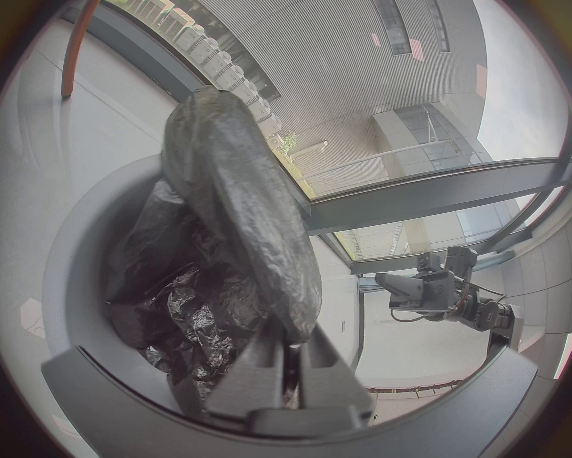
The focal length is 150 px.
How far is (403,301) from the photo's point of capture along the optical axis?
18.8 cm

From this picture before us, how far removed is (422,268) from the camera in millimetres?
191

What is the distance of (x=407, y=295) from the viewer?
0.163m
